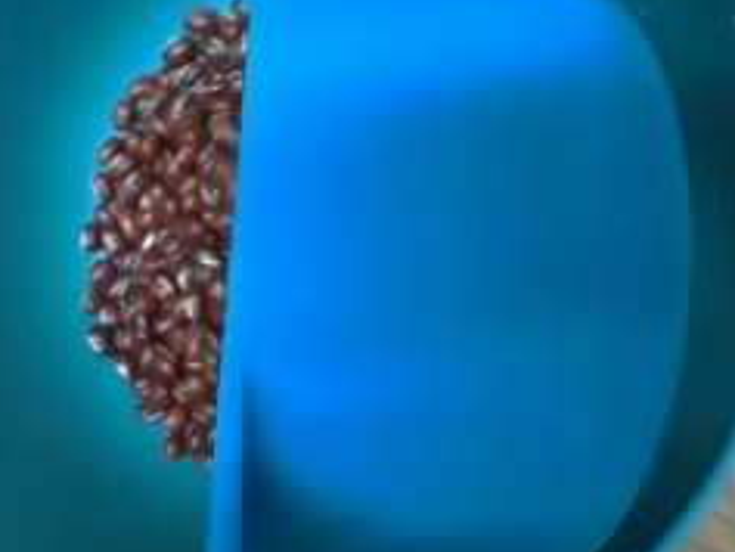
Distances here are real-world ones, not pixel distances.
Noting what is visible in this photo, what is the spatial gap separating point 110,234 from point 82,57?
0.135 feet

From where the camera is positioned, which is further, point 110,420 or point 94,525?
point 110,420

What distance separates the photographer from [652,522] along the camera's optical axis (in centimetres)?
15.8

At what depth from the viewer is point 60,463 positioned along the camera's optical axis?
0.686ft

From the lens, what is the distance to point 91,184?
0.23m

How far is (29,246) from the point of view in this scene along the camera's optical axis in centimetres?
22.4

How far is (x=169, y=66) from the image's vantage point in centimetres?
23.0

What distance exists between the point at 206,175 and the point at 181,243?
0.02 metres

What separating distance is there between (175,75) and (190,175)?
2.5cm

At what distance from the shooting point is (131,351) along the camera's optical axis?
228mm

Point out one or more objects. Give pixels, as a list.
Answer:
- small blue scoop (457,308)

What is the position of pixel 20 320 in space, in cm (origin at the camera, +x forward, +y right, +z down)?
(21.9, -7.8, 1.0)

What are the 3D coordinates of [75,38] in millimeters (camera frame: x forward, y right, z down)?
(219, -66, -53)

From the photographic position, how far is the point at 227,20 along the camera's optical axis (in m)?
0.23

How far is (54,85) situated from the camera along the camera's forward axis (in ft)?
0.73

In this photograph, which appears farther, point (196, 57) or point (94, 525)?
point (196, 57)

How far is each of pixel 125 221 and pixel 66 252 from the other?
17 mm
